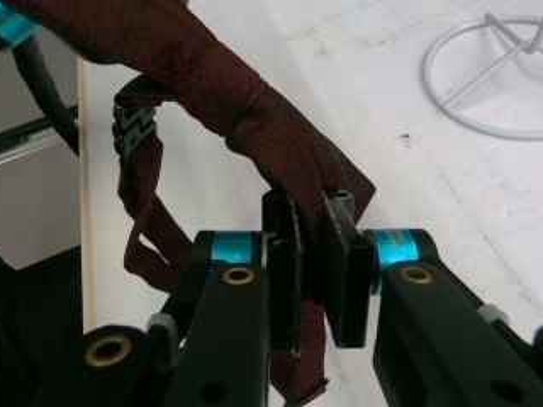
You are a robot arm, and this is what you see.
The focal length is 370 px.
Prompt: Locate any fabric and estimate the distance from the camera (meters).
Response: <246, 111>, 0.091 metres

